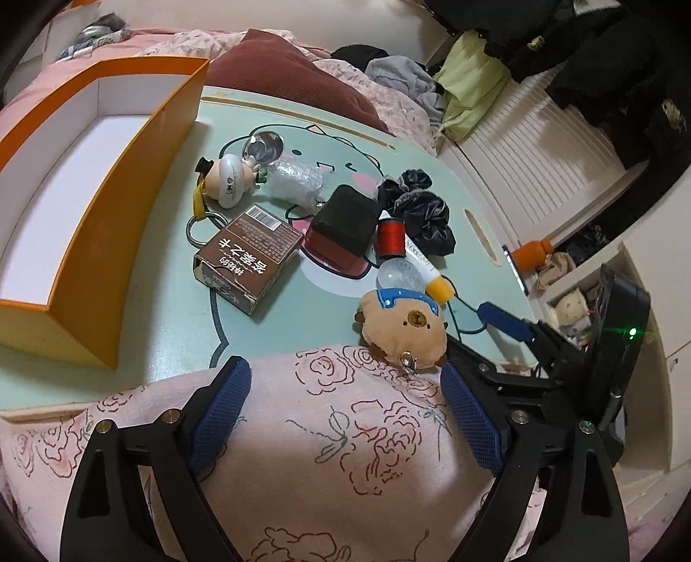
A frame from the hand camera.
<question>How far off is the lap table at pixel (173, 328) from whoever took this picture? Tell me briefly.</question>
<answer>The estimated depth of the lap table at pixel (173, 328) from the camera is 110 mm.</answer>
<question>In this picture, how far from the camera is point (400, 85)? Tell me briefly.</question>
<answer>The distance between the lens and point (400, 85) is 895 mm.</answer>
<question>Range to point (301, 399)? Tell me briefly.</question>
<answer>The camera sees point (301, 399) at a depth of 102 mm.</answer>
